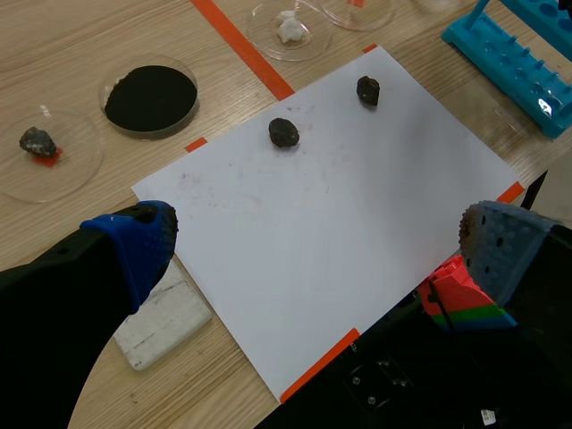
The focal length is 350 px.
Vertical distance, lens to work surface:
0.28 metres.
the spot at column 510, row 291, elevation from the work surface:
0.20 metres.
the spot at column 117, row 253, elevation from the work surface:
0.20 metres.
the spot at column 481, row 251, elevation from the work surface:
0.19 metres.
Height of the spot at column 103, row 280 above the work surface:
0.20 metres.
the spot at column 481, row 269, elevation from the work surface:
0.19 metres.
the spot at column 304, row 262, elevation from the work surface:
0.00 metres.
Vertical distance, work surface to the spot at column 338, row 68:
0.00 metres.
